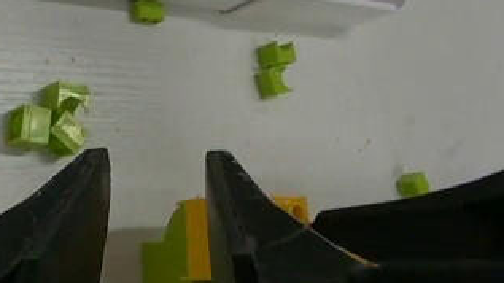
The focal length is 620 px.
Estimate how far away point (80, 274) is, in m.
0.118
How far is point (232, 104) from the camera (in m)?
0.360
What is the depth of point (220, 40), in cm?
36.4
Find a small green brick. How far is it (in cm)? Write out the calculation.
Position in the image: (29, 129)
Edges: (8, 123), (50, 129)
Span in the image = √((50 − 8)² + (129 − 123)²) = 42 px
Physical span ≈ 1.9 cm
Distance from the camera = focal length × physical span ÷ span in the image = 620 × 1.9 ÷ 42 = 28.0 cm
